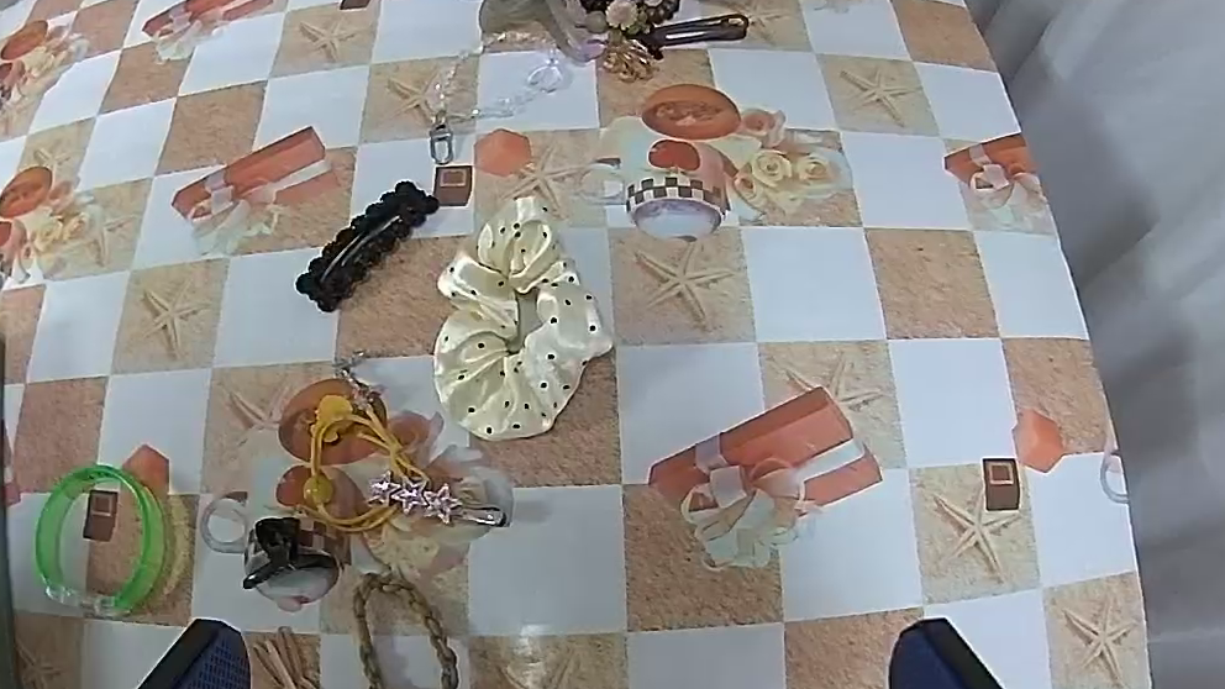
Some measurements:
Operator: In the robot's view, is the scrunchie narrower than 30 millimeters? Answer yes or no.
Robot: no
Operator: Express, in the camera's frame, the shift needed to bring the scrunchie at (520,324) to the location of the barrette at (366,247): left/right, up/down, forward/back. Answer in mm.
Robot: left by 78 millimeters, up by 42 millimeters and forward by 22 millimeters
